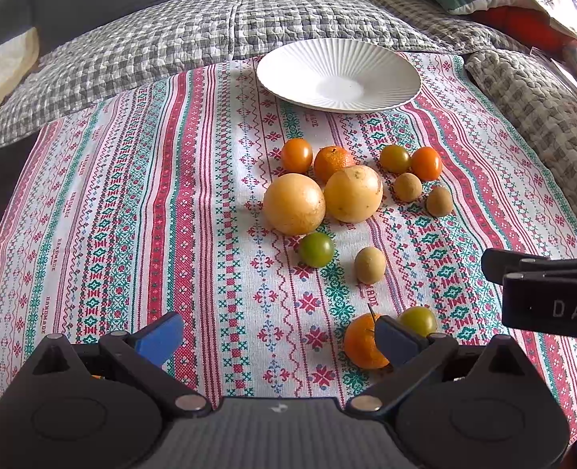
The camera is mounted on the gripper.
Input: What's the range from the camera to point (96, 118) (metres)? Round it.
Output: Roughly 0.40 m
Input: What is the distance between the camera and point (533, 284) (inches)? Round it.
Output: Roughly 3 in
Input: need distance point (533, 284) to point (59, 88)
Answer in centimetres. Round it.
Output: Roughly 72 cm
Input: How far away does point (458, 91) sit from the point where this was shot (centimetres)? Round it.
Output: Roughly 38 cm
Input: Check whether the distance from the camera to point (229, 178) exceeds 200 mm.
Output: Yes
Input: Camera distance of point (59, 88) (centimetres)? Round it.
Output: Roughly 41 cm
